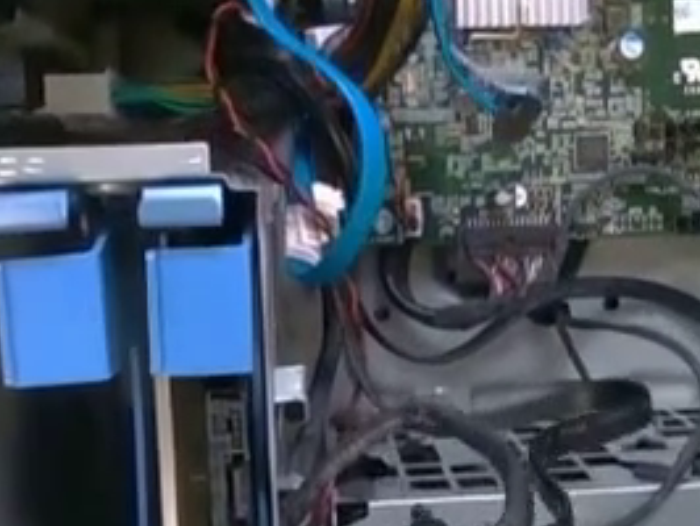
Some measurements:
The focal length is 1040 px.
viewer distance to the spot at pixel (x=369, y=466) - 30.5 cm
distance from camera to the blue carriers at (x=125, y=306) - 22.7 cm
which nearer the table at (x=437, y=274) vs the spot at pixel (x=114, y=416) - no table in view
